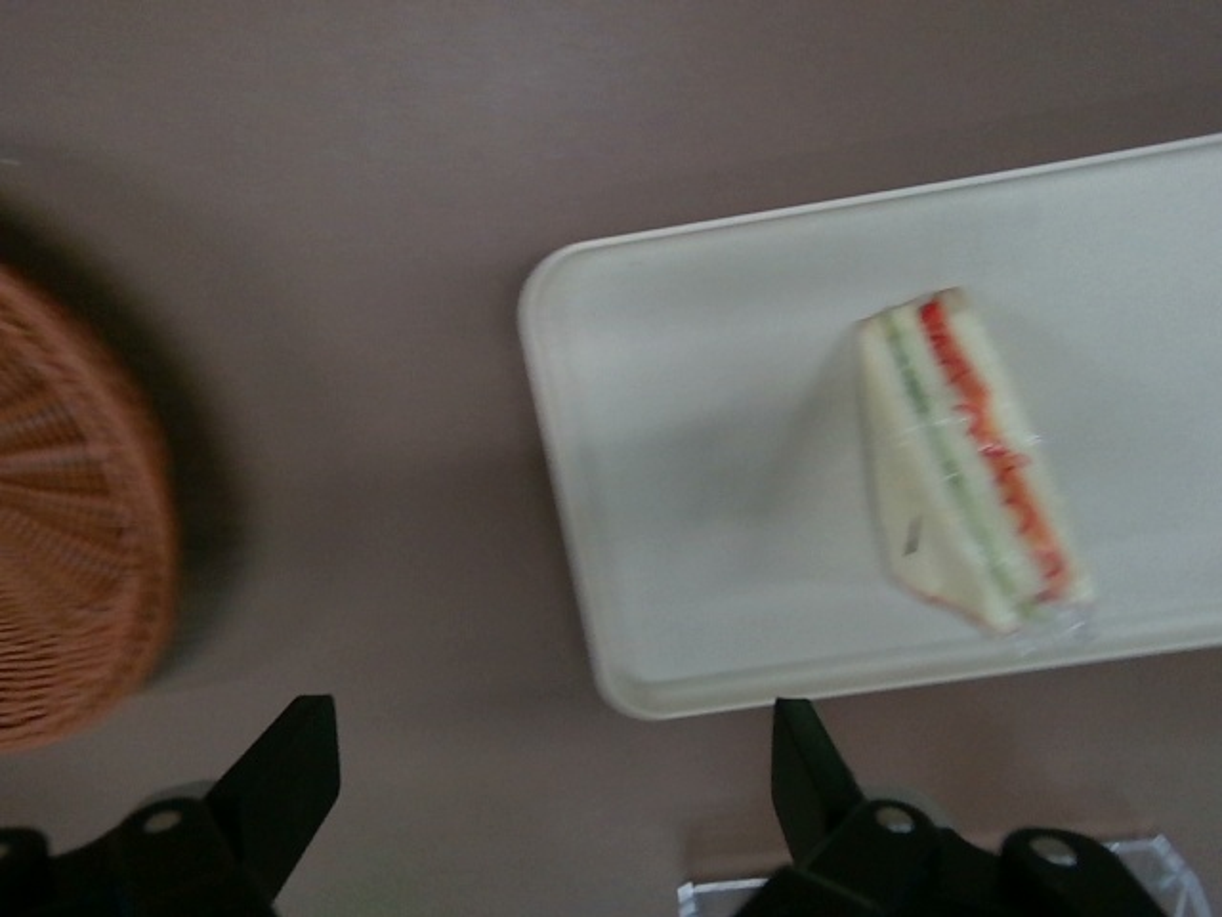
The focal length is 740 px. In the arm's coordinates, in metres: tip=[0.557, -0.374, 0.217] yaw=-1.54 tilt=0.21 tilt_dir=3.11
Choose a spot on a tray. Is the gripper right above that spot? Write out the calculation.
Tray: pixel (707, 438)
Spot straight below the gripper: (592, 415)
Gap right in the image ≈ 0.057 m
Gap up in the image ≈ -0.013 m
Image right, in the arm's axes = (cos(yaw), sin(yaw)) = (cos(-1.54), sin(-1.54)) = (0.031, -1.000)
Image up, in the arm's axes = (-sin(yaw), cos(yaw)) = (1.000, 0.031)
Move = gap right × image right + gap up × image up = 0.057 × (0.031, -1.000) + (-0.013) × (1.000, 0.031) = (-0.011, -0.057) m
Target = tip + move = (0.557, -0.374) + (-0.011, -0.057) = (0.546, -0.431) m
Distance to move = √((-0.011)² + (-0.057)²) = 0.058 m
Lined up (within 0.02 m)? 0.058 ≥ 0.02, so no
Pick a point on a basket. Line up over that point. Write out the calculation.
Basket: pixel (67, 516)
Spot straight below the gripper: (592, 415)
Gap right in the image ≈ -0.265 m
Gap up in the image ≈ -0.046 m
Image right, in the arm's axes = (cos(yaw), sin(yaw)) = (cos(-1.54), sin(-1.54)) = (0.031, -1.000)
Image up, in the arm's axes = (-sin(yaw), cos(yaw)) = (1.000, 0.031)
Move = gap right × image right + gap up × image up = -0.265 × (0.031, -1.000) + (-0.046) × (1.000, 0.031) = (-0.054, 0.264) m
Target = tip + move = (0.557, -0.374) + (-0.054, 0.264) = (0.503, -0.110) m
Distance to move = √((-0.054)² + 0.264²) = 0.269 m
Lined up before moving (within 0.02 m)? 0.269 ≥ 0.02, so no
